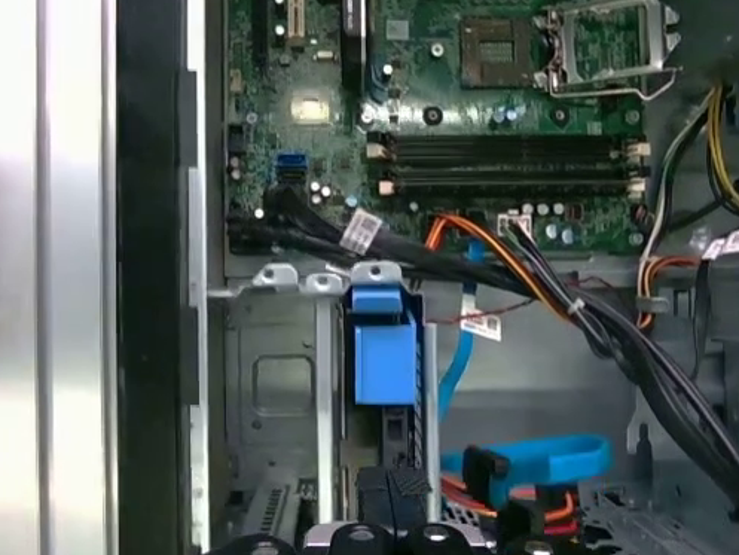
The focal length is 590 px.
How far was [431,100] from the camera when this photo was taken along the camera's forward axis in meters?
0.347

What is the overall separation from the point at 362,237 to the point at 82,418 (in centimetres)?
21.6

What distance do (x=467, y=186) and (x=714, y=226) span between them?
160 millimetres

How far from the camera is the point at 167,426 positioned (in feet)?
0.596

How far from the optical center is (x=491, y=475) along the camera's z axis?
0.540 feet

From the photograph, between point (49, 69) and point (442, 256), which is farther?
point (49, 69)

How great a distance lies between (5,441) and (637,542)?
1.190 feet

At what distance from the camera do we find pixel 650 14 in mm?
331

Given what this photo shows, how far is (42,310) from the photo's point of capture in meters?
0.353

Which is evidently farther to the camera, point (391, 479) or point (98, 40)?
point (98, 40)

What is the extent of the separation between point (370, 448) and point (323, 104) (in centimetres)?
21.2

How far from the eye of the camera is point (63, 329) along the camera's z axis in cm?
35.3

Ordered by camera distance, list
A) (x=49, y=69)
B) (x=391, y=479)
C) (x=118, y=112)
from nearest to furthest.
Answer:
(x=391, y=479) → (x=118, y=112) → (x=49, y=69)

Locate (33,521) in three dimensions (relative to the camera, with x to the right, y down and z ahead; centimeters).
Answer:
(-20.4, 14.8, 35.1)

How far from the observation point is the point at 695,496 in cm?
31.5

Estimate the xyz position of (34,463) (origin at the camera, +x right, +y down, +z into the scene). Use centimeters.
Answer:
(-20.4, 11.3, 35.2)

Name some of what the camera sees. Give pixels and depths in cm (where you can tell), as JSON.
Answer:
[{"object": "green motherboard", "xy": [472, 84], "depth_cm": 34.6}, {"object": "flat blue data cable", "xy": [531, 459]}]

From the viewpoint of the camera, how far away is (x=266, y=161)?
13.39 inches
